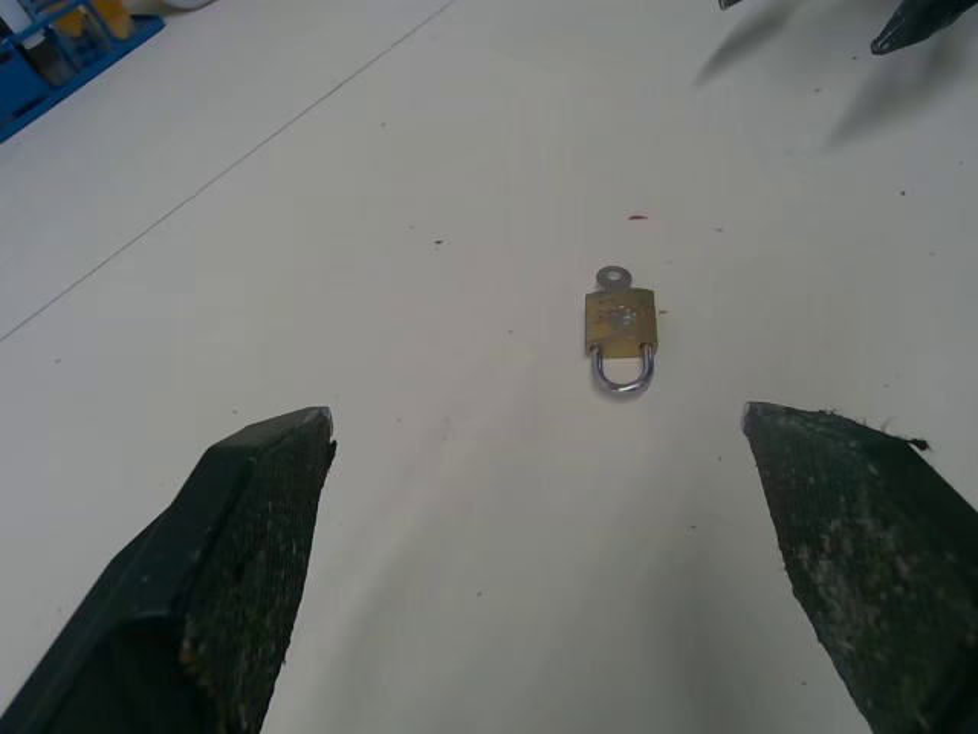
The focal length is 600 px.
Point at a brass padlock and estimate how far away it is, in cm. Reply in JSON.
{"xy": [619, 312], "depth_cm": 19.5}
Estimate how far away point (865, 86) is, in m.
0.243
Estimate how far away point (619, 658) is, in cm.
12.9
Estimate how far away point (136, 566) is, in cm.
6.0
